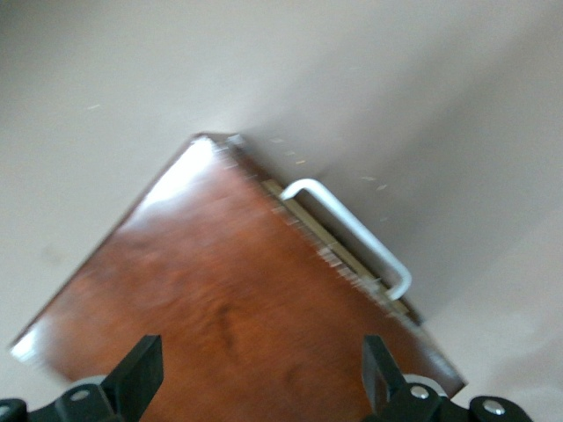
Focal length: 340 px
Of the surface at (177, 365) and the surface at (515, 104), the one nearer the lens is the surface at (177, 365).
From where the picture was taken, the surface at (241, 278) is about 29.7 centimeters away.
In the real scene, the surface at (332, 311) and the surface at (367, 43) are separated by 35.2 centimeters, point to point.
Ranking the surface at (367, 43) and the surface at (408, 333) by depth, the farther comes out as the surface at (367, 43).
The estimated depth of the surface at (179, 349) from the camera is 31.0 centimeters.
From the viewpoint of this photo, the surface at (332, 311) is 30.6 centimeters away.
